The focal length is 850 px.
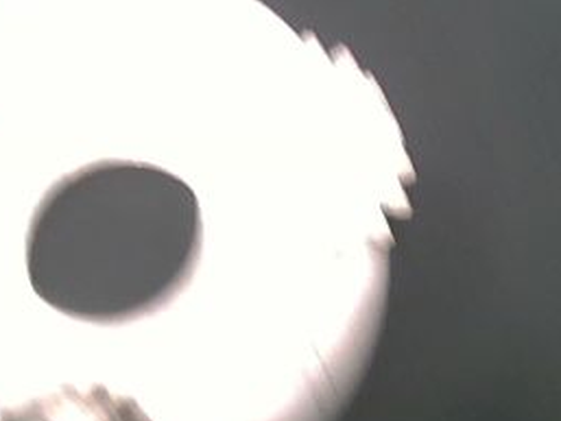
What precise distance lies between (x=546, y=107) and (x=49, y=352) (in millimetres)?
142

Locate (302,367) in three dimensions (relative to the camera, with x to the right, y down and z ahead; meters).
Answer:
(0.005, 0.040, 0.212)

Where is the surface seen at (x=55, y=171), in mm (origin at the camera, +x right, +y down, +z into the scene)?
(-57, -10, 213)

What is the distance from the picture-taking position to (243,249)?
0.211 meters

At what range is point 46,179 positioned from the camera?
213mm

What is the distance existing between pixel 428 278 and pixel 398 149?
3.4 cm

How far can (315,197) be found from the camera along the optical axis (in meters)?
0.211

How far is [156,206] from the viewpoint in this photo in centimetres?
21.5

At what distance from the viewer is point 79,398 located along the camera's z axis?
20.7 centimetres

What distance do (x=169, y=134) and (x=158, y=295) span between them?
4.1cm

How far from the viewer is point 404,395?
0.709 ft

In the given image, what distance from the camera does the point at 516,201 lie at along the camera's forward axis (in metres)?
0.219

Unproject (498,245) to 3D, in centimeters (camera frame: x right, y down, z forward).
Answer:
(5.6, 0.9, 21.8)

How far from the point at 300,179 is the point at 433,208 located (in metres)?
0.036

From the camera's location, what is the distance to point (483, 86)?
0.722ft

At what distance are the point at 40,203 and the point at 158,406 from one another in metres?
0.060

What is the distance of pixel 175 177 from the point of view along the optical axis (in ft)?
0.708
